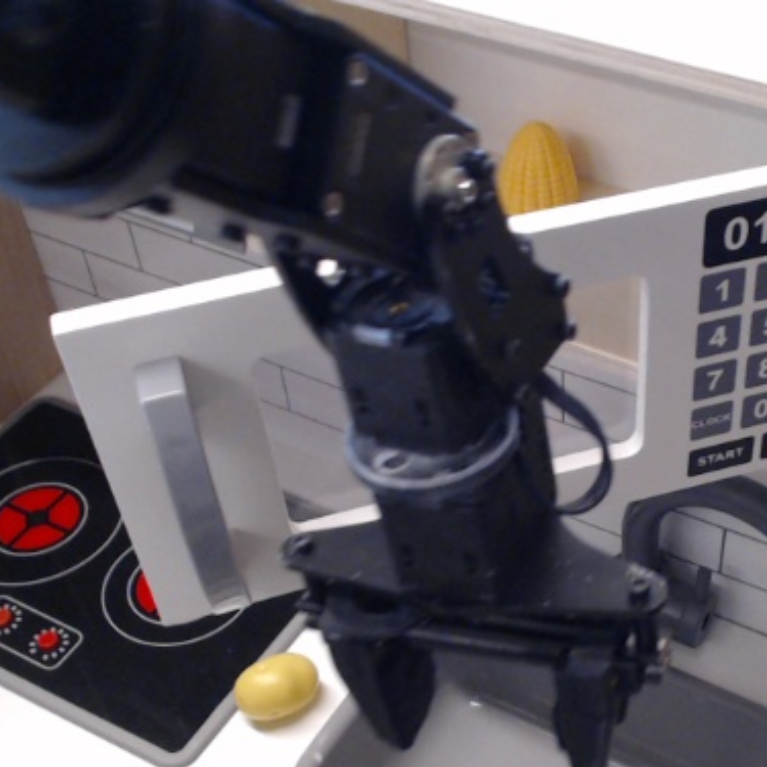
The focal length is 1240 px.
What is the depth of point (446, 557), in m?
0.295
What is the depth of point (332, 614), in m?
0.328
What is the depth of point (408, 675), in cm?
35.2
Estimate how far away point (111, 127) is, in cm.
15.9
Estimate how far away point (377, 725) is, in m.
0.350
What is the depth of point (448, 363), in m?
0.258
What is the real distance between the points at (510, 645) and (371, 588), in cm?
3.9
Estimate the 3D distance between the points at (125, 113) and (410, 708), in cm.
22.6
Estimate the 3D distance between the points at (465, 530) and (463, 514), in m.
0.005
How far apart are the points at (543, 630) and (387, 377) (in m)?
0.088
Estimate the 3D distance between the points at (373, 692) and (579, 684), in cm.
6.4
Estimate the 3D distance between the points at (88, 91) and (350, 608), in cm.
19.1
